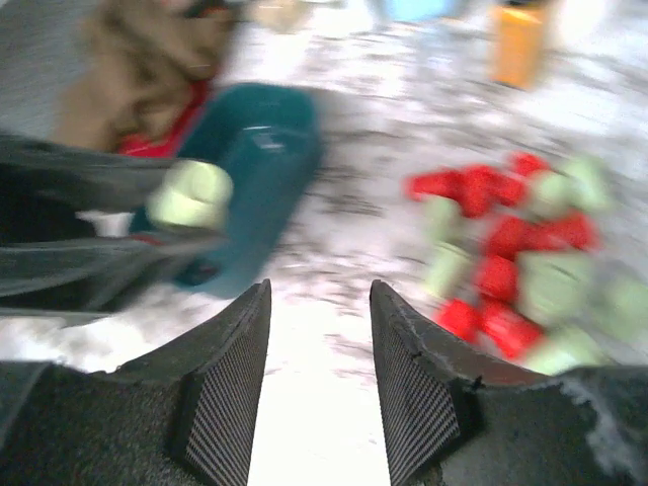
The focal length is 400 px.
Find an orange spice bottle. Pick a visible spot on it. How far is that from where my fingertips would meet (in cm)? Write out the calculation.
Where the fingertips would meet: at (311, 293), depth ≈ 14.9 cm
Orange spice bottle: at (520, 20), depth ≈ 34.4 cm
Forward = object depth − fingertip depth = 34.4 − 14.9 = 19.5 cm
Right of the fingertips ≈ 17.6 cm
Down from the fingertips ≈ -21.4 cm
Straight-line distance = √(forward² + right² + down²) = √(19.5² + 17.6² + (-21.4)²) = 33.9 cm
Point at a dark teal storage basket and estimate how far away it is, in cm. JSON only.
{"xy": [257, 131], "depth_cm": 51.0}
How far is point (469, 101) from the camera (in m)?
0.426
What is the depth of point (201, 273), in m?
0.428
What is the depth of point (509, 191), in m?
0.342
